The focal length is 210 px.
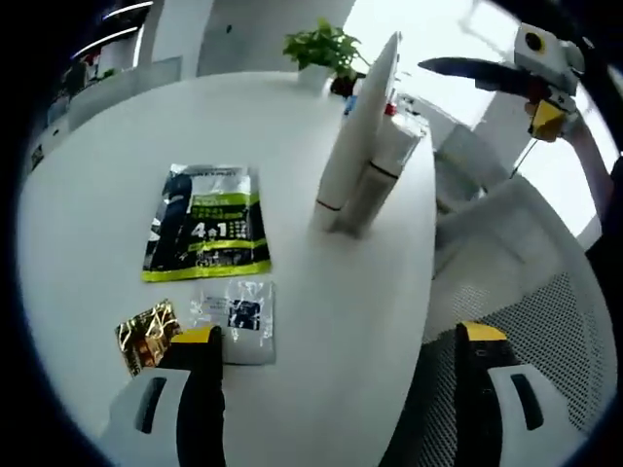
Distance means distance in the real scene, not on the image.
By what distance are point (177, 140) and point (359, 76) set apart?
0.960m

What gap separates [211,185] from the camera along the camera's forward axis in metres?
0.197

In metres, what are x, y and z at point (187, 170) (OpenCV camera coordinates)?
(-0.179, -0.084, 0.199)

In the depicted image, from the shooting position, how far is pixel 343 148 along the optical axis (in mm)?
140

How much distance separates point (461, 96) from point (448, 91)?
15.2cm

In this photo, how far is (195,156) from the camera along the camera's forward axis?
222 mm

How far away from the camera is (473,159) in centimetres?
125.7

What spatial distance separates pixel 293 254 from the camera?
176 mm

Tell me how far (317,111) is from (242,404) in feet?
1.979

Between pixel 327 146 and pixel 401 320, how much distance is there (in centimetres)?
30.2

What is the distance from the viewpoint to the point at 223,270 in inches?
5.68

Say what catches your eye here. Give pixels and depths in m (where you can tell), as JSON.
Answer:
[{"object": "glossy printed pouch", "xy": [206, 223], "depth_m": 0.164}, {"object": "white table", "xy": [97, 175]}, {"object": "potted plant", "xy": [325, 49]}, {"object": "crinkled gold foil sachet", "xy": [146, 336]}, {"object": "clear plastic sachet", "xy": [238, 313]}]

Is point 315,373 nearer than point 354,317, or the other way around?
point 315,373

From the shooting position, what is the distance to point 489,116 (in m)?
1.311

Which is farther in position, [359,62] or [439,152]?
[439,152]

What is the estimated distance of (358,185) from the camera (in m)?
0.166

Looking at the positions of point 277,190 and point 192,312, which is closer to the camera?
point 192,312

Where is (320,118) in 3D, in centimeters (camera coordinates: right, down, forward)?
(-2.8, -29.8, 44.7)
